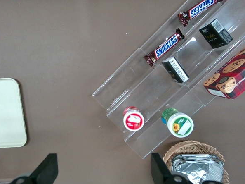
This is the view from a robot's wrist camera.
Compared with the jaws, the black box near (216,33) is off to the right.
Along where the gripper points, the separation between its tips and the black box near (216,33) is 0.28 meters.
